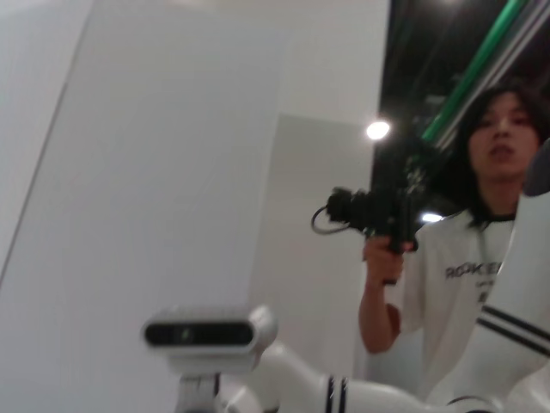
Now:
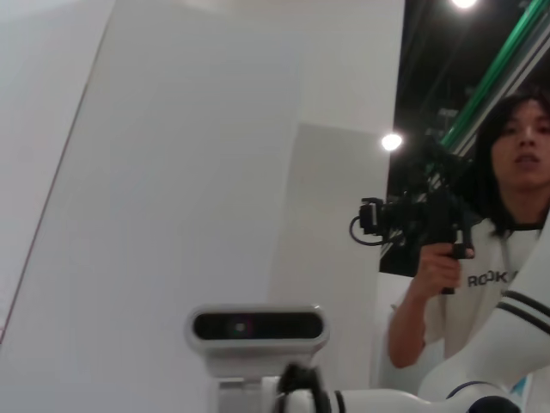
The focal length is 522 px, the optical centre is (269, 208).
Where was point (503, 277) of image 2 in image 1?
[479, 269]
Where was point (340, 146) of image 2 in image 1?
[325, 137]
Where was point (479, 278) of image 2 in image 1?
[456, 270]
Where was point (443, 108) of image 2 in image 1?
[430, 95]
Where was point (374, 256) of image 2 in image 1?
[356, 244]
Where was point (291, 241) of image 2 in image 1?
[276, 232]
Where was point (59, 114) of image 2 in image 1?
[35, 113]
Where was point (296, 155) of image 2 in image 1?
[280, 146]
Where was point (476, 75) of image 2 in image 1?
[462, 62]
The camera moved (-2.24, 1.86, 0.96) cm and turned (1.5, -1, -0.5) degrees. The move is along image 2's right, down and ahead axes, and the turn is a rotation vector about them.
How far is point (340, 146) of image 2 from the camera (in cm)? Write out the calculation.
Match in image 1: (325, 137)
Lens distortion: small
Corrected for the turn = (325, 137) rotated by (-1.5, 1, 0.5) degrees = (335, 151)
Parallax in x = 335 - 340 = -5 px, too small to triangulate
Depth ≈ 211.4 cm
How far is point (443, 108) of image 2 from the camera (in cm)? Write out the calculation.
Match in image 1: (430, 95)
Lens distortion: small
Corrected for the turn = (430, 95) rotated by (-1.5, 1, 0.5) degrees = (440, 110)
Parallax in x = 440 - 443 = -3 px, too small to triangulate
Depth ≈ 488.3 cm
